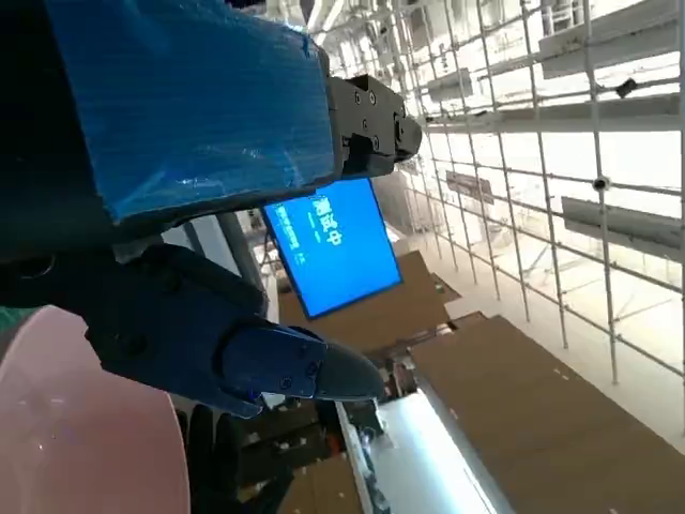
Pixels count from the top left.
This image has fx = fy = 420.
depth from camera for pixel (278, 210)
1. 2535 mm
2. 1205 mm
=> 2
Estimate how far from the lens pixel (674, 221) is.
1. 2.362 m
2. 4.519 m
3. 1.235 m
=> 1
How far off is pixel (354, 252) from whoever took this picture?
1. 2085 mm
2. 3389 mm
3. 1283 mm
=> 3
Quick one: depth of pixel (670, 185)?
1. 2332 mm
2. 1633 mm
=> 1
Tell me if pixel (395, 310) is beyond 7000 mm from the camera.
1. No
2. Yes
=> 1
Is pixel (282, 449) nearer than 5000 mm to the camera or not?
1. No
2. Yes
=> 2
